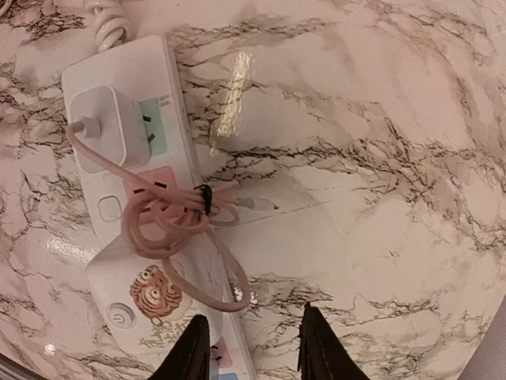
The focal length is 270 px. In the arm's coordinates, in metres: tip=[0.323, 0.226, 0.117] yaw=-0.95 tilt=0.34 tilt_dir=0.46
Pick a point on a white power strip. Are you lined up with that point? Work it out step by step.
White power strip: at (139, 69)
Where the gripper would land: (239, 240)
Error right in the image ≈ -0.063 m
Error up in the image ≈ 0.119 m
Image right, in the arm's axes = (cos(yaw), sin(yaw)) = (cos(-0.95), sin(-0.95)) = (0.582, -0.813)
Image up, in the arm's axes = (-sin(yaw), cos(yaw)) = (0.813, 0.582)
Move = error right × image right + error up × image up = -0.063 × (0.582, -0.813) + 0.119 × (0.813, 0.582) = (0.060, 0.120) m
Goal = tip + move = (0.323, 0.226) + (0.060, 0.120) = (0.383, 0.346) m
Length of the move = √(0.060² + 0.120²) = 0.134 m
Lined up (within 0.02 m)? 0.134 ≥ 0.02, so no
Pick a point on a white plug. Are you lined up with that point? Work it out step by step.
White plug: at (113, 131)
Where the gripper would land: (239, 240)
Error right in the image ≈ -0.061 m
Error up in the image ≈ 0.076 m
Image right, in the arm's axes = (cos(yaw), sin(yaw)) = (cos(-0.95), sin(-0.95)) = (0.582, -0.813)
Image up, in the arm's axes = (-sin(yaw), cos(yaw)) = (0.813, 0.582)
Move = error right × image right + error up × image up = -0.061 × (0.582, -0.813) + 0.076 × (0.813, 0.582) = (0.026, 0.094) m
Goal = tip + move = (0.323, 0.226) + (0.026, 0.094) = (0.349, 0.320) m
Length of the move = √(0.026² + 0.094²) = 0.098 m
Lined up (within 0.02 m)? 0.098 ≥ 0.02, so no
